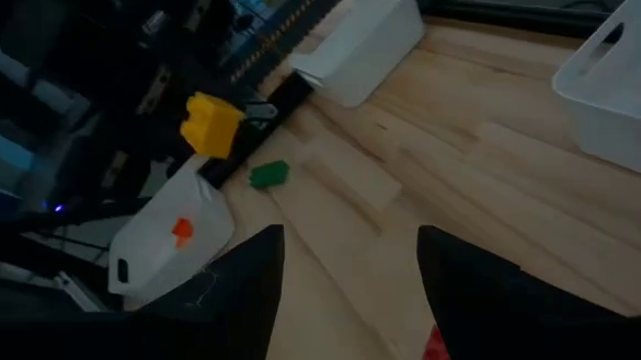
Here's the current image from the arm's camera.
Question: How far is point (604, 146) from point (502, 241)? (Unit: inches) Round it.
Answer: 5 in.

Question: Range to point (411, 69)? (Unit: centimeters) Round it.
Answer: 53 cm.

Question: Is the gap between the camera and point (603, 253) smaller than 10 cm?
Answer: Nope.

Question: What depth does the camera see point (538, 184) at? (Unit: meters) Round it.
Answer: 0.33 m.

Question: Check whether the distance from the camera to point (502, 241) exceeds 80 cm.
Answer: Nope.

